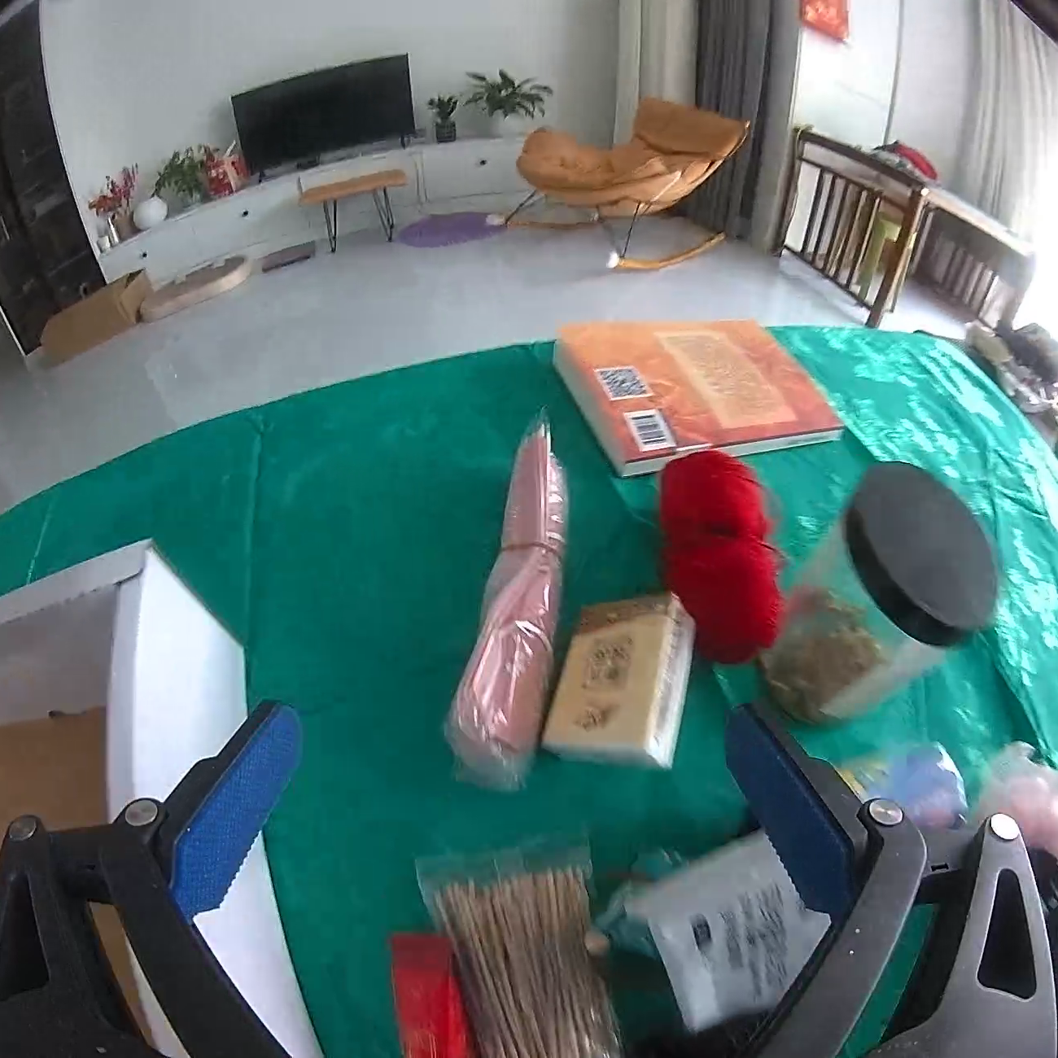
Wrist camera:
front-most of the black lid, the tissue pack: the black lid
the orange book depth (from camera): 34.3cm
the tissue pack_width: 5.8cm
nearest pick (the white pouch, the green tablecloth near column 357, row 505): the white pouch
